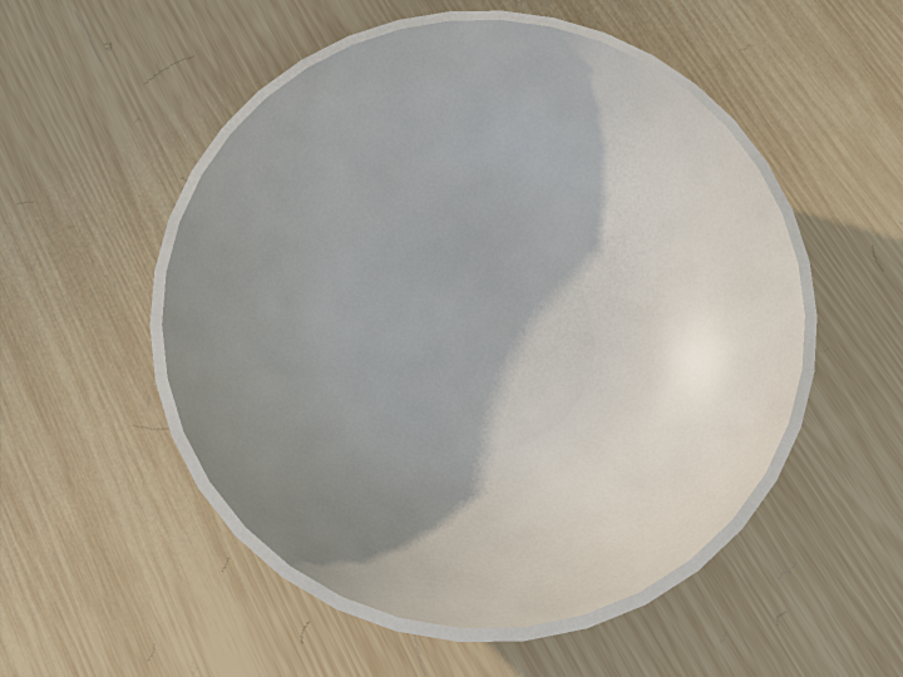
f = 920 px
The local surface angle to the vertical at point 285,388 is 52 deg.
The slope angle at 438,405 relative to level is 0 deg.
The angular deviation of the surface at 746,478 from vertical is 20 deg.
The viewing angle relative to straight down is 17 deg.
